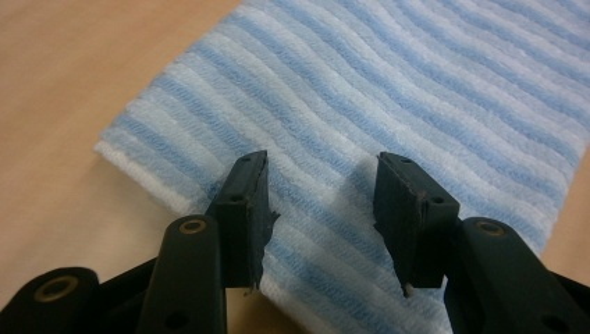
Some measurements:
Q: So which is further, pixel (x=142, y=244) or the cloth at (x=418, y=84)?
A: The cloth at (x=418, y=84) is farther.
